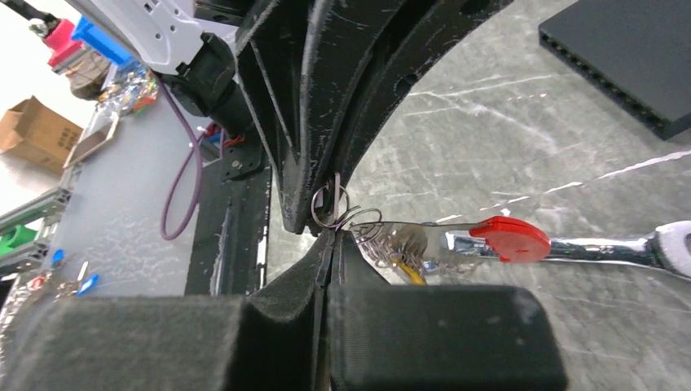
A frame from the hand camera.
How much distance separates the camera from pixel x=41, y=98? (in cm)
224.0cm

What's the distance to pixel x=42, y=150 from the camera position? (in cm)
209.1cm

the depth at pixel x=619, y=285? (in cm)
24.5cm

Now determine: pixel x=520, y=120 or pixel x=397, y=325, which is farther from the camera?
pixel x=520, y=120

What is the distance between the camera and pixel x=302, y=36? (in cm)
12.2cm

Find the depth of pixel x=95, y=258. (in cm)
55.9cm

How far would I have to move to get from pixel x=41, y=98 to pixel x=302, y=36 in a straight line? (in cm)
294.7cm

